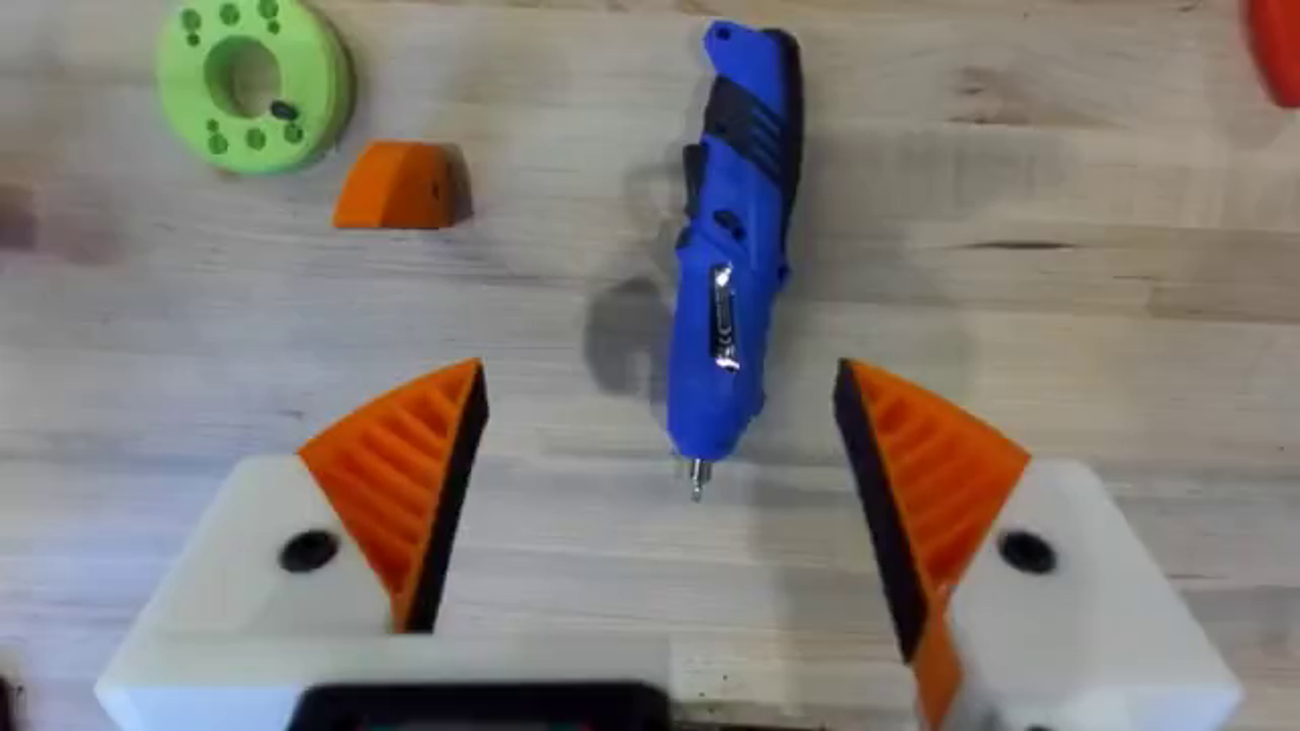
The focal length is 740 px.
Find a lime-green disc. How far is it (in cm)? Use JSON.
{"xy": [250, 141], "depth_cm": 36.1}
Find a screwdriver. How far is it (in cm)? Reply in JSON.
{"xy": [742, 161], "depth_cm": 33.5}
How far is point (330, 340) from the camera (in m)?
0.394
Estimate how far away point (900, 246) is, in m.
0.376
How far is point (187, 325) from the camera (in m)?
0.395
